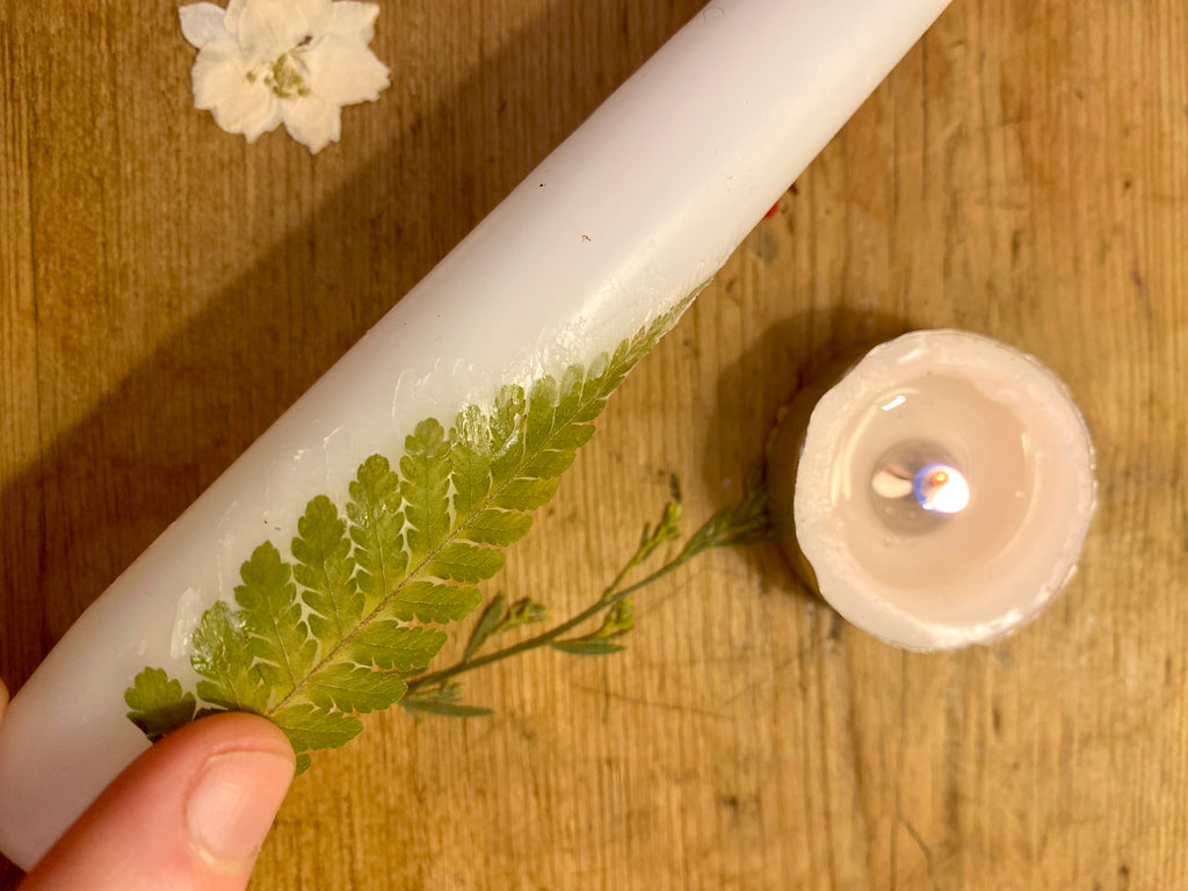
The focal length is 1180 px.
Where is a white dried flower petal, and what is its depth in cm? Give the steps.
Pixel: (345, 71)
Opposite edges: (305, 53), (385, 88)
Size in the image = sqrt((385 - 305)**2 + (88 - 53)**2) = 87 px
Actual size ~ 1.1 cm
Distance = focal length * actual size / size in the image = 1180 * 1.1 / 87 = 14.9 cm
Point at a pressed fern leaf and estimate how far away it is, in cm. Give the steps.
Pixel: (386, 566)
Opposite edges: (153, 738), (690, 301)
Size in the image = sqrt((690 - 153)**2 + (738 - 301)**2) = 692 px
Actual size ~ 7.3 cm
Distance = focal length * actual size / size in the image = 1180 * 7.3 / 692 = 12.4 cm
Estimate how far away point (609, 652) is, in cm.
15.5
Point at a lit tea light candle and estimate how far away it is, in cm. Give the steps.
Pixel: (936, 490)
Opposite edges: (782, 528), (1091, 447)
Size in the image = sqrt((1091 - 782)**2 + (528 - 447)**2) = 319 px
Actual size ~ 4.0 cm
Distance = focal length * actual size / size in the image = 1180 * 4.0 / 319 = 14.8 cm
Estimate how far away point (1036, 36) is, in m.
0.16
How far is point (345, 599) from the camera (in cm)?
12.3
